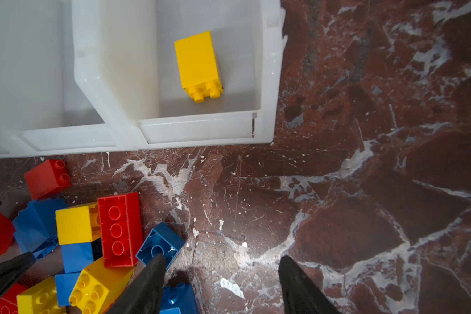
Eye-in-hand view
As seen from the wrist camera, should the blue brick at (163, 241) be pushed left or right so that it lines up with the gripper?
right
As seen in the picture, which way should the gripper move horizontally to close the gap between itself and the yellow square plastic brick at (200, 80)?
left
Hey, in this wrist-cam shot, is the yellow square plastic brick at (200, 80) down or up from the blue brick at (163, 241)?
up
